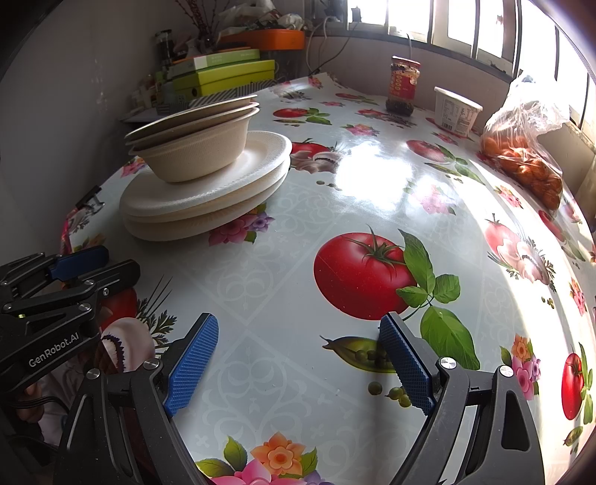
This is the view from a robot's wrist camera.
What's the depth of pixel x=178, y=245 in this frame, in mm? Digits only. 160
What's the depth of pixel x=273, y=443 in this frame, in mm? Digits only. 79
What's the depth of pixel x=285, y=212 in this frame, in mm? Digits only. 180
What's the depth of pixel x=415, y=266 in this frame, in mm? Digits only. 144
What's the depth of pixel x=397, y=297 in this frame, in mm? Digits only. 129
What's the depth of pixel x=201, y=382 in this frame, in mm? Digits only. 98
